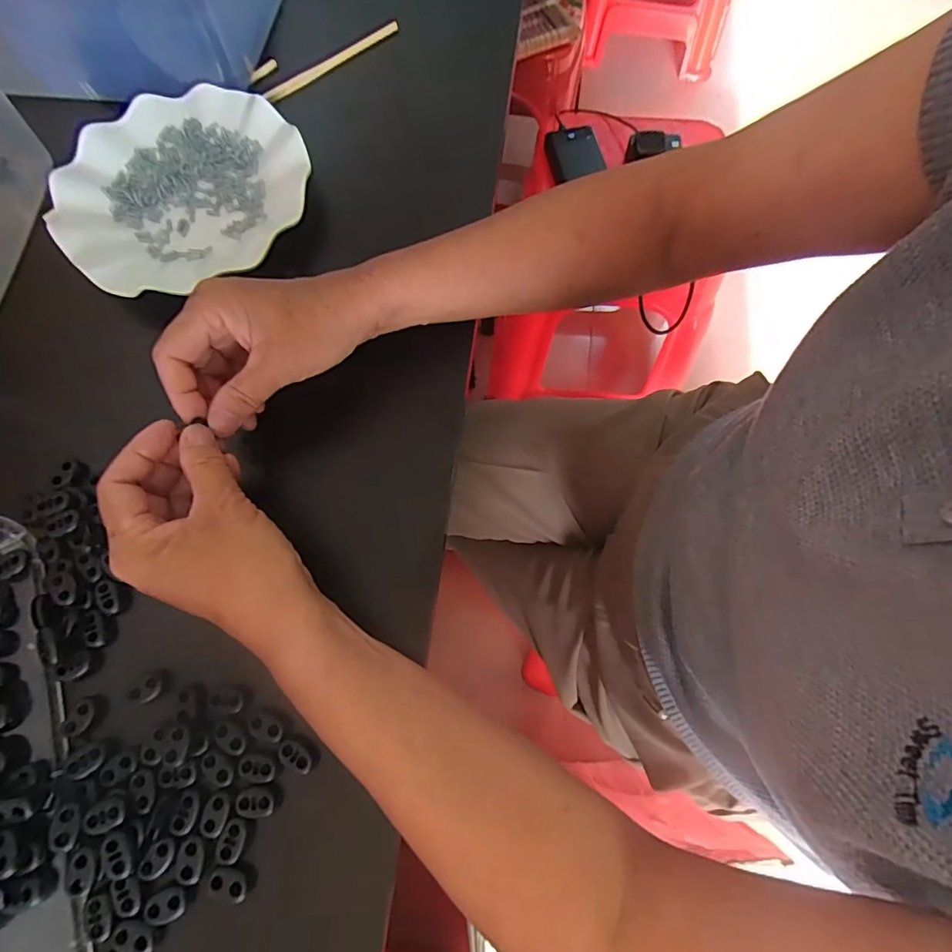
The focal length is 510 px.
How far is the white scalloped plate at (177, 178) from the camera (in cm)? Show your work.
Endpoints: (48, 190), (306, 190)
Real size ≈ 19.7 cm
Size in the image = 306 - 48 = 258 px
Distance from the camera = focal length × real size / size in the image = 510 × 19.7 / 258 = 38.9 cm
